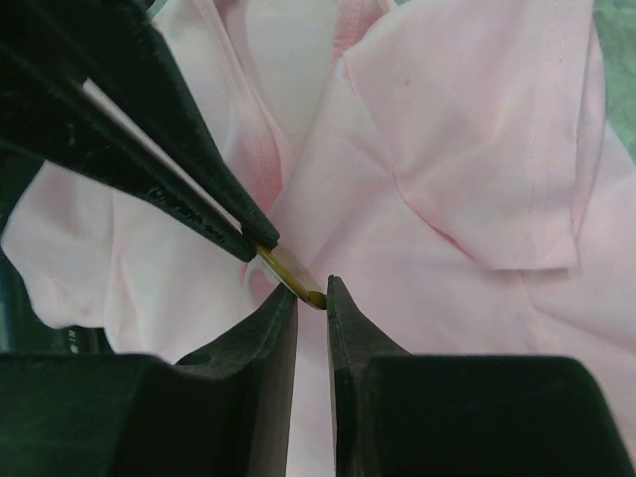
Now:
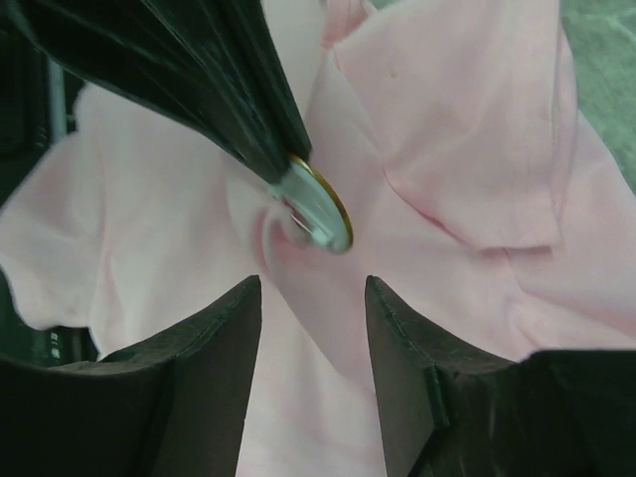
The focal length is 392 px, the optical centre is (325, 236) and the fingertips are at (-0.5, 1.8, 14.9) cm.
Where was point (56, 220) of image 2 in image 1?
[65, 222]
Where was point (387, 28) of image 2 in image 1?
[401, 31]
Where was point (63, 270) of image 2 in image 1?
[75, 272]
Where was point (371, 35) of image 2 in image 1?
[383, 39]
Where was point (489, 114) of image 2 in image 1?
[508, 127]
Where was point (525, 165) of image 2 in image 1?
[545, 186]
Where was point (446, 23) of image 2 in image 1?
[465, 24]
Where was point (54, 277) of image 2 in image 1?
[67, 278]
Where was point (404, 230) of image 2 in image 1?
[415, 244]
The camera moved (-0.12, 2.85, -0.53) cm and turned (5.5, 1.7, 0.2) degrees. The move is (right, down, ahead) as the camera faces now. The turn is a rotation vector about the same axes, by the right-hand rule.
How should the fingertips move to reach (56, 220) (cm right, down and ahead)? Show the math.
In image 1: (65, 222)
Lens distortion: small
With the camera's turn undone = (65, 222) rotated by (-5.5, -1.7, -0.2) degrees = (48, 261)
Parallax in y = 261 - 220 = 41 px
Pixels from centre = 261 - 236 = 25 px
Depth = (focal length * move down - pixels from centre * move ahead) / parallax = (392 * 2.85 - 25 * (-0.53)) / 41 = (1117.2 - (-13.25)) / 41 = 1130.45 / 41 = 27.6 cm
Right of the camera: about -19.2 cm
Down from the camera: about -1.2 cm
From the fingertips = (right, down, depth) - fingertips = (-19.2, -1.2, 27.6) - (-0.5, 1.8, 14.9) = (-18.7, -3.0, 12.7) cm
If I closed now, would that point be between the fingertips? no
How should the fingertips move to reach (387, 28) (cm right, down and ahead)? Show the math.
In image 1: (401, 31)
Lens distortion: small
With the camera's turn undone = (401, 31) rotated by (-5.5, -1.7, -0.2) degrees = (385, 77)
Parallax in y = 77 - 28 = 49 px
Pixels from centre = 77 - 236 = -159 px
Depth = (focal length * move down - pixels from centre * move ahead) / parallax = (392 * 2.85 - (-159) * (-0.53)) / 49 = (1117.2 - 84.27) / 49 = 1032.93 / 49 = 21.1 cm
Right of the camera: about 3.3 cm
Down from the camera: about -11.3 cm
From the fingertips = (right, down, depth) - fingertips = (3.3, -11.3, 21.1) - (-0.5, 1.8, 14.9) = (3.8, -13.1, 6.2) cm
If I closed now, would that point be between the fingertips? no
